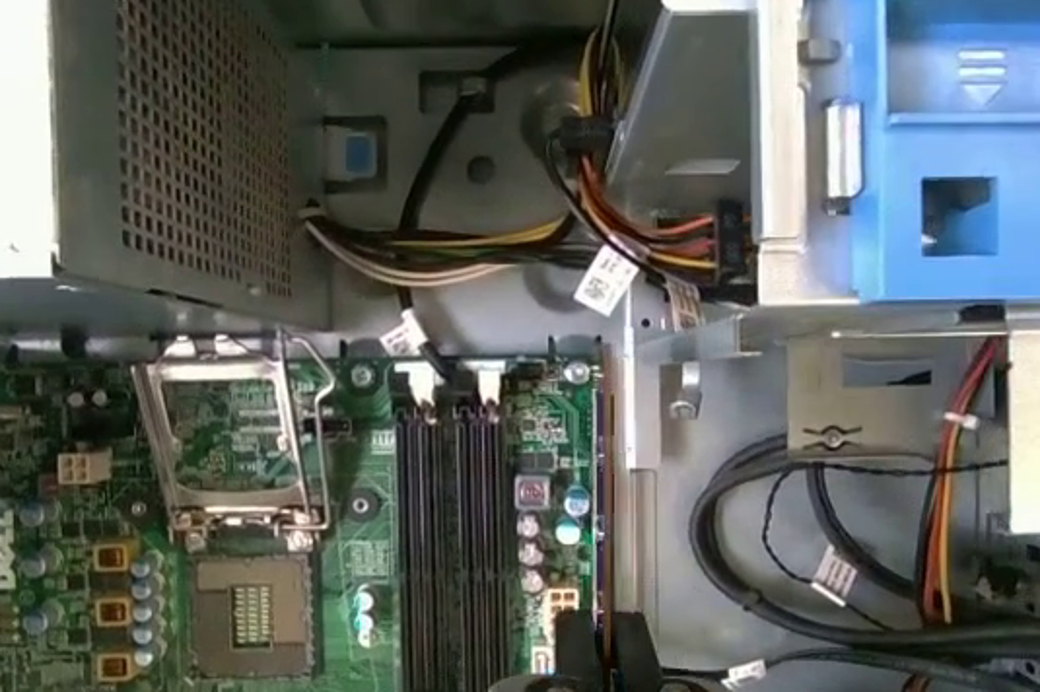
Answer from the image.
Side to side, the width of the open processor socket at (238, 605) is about four centimetres.
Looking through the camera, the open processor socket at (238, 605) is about twenty-six centimetres away.
